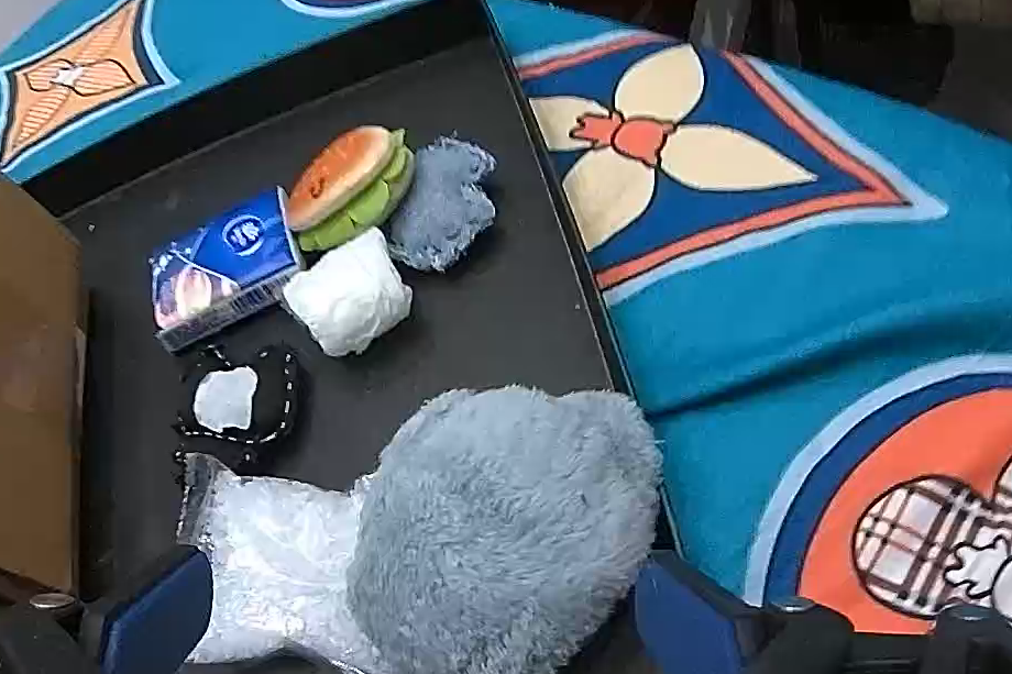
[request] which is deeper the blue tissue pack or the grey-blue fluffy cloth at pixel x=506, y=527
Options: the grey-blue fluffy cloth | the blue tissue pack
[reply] the blue tissue pack
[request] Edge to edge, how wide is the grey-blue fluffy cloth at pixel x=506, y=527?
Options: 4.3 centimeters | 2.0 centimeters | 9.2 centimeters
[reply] 9.2 centimeters
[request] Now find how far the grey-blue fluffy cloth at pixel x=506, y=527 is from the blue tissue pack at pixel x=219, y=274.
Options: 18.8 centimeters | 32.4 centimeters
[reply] 18.8 centimeters
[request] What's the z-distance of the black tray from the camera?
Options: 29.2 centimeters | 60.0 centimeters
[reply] 29.2 centimeters
